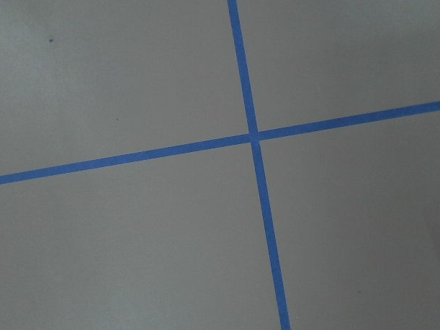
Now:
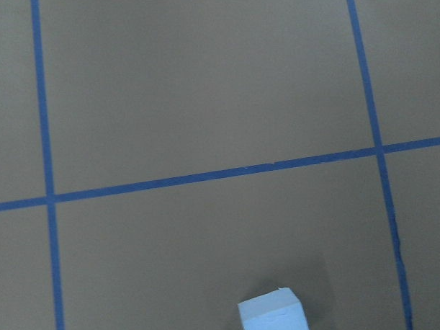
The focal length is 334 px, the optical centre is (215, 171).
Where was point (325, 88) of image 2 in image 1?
out of view
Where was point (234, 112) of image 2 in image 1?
out of view
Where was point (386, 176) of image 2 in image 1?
out of view
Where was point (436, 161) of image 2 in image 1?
out of view
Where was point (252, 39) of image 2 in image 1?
out of view
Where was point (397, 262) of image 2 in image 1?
out of view
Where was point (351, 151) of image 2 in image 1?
out of view
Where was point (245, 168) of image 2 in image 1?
out of view
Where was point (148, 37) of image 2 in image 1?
out of view
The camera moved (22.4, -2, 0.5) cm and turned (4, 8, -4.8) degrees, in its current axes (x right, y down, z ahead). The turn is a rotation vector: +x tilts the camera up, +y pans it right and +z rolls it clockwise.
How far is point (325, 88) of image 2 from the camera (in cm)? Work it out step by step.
In image 1: out of view, so can't triangulate
Depth: about 39.6 cm
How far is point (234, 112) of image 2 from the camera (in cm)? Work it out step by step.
In image 1: out of view, so can't triangulate
Depth: about 38.9 cm
